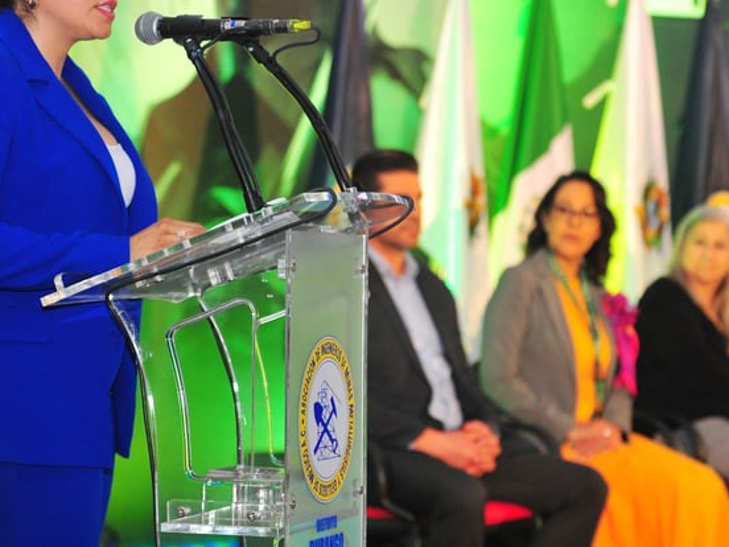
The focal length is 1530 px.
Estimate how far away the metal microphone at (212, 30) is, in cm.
229.3
